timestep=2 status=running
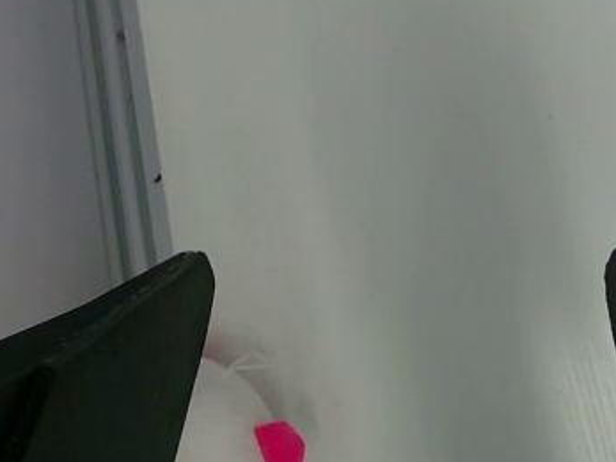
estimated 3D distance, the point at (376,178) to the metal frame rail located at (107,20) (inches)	10.1
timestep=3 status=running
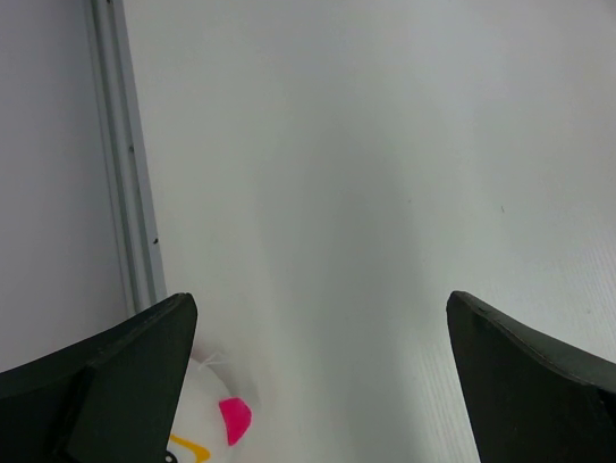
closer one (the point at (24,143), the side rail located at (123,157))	point at (24,143)
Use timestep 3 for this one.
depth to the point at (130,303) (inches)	20.1
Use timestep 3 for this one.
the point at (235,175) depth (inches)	18.6
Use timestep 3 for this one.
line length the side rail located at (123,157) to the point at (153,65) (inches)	4.4
